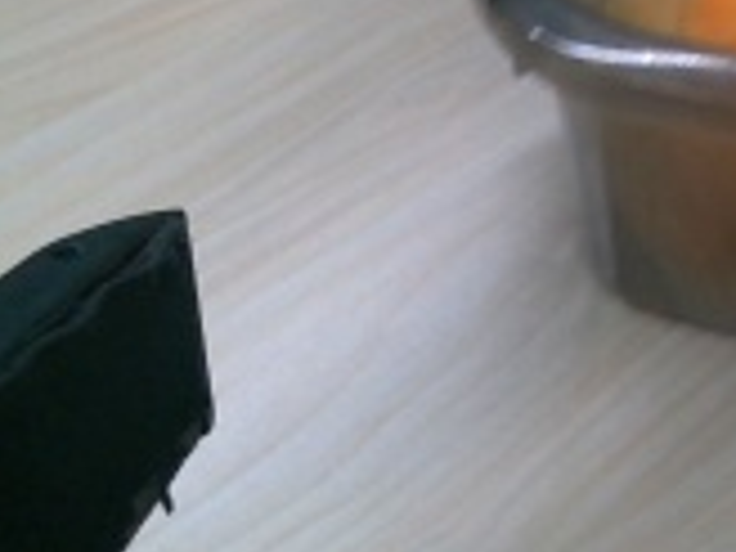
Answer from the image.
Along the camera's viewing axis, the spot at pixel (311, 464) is 10 in out.
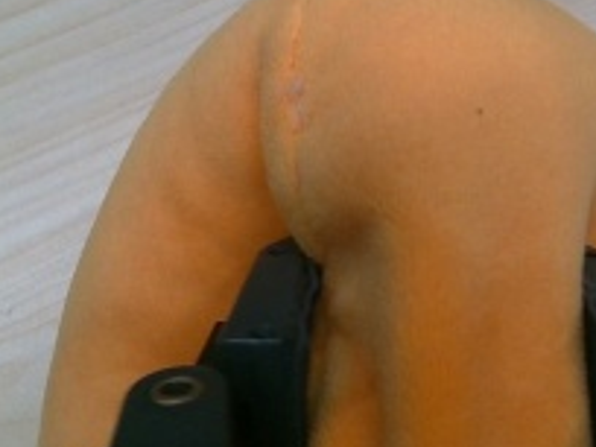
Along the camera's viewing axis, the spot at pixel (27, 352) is 7 in out.
